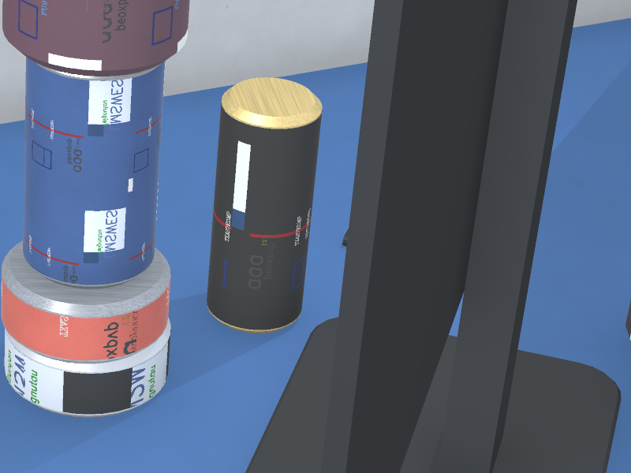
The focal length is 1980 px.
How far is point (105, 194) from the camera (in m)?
0.948
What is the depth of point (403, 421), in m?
0.776
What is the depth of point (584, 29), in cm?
147.3
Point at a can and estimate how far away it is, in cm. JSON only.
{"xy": [91, 174], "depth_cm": 94.1}
